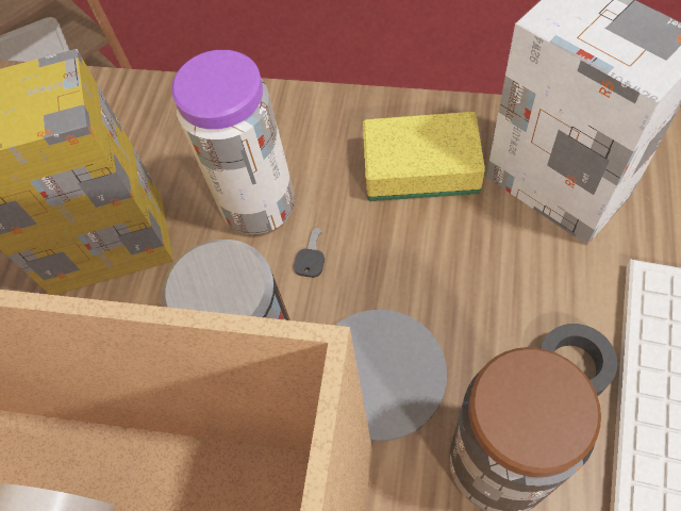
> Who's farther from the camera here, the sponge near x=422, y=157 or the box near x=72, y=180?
Between the box near x=72, y=180 and the sponge near x=422, y=157, the one that lies farther from the camera is the sponge.
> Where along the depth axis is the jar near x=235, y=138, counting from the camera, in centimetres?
The z-distance from the camera to the jar near x=235, y=138 is 43.0 centimetres.
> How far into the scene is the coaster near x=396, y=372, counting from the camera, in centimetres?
Looking through the camera, the coaster near x=396, y=372 is about 47.3 centimetres away.
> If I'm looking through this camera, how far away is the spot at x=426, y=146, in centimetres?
The spot at x=426, y=146 sits 52.7 centimetres from the camera.
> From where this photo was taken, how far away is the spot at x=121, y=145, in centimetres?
The distance between the camera and the spot at x=121, y=145 comes out to 46.8 centimetres.
